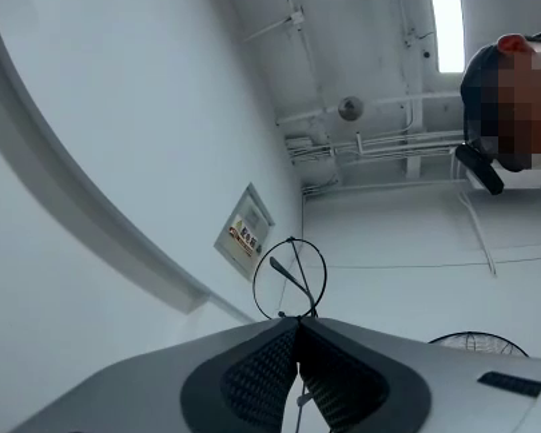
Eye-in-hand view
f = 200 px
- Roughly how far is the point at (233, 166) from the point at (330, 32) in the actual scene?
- Around 1.37 m.
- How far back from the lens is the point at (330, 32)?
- About 1.27 m from the camera.
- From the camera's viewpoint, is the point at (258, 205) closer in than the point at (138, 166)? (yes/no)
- No.
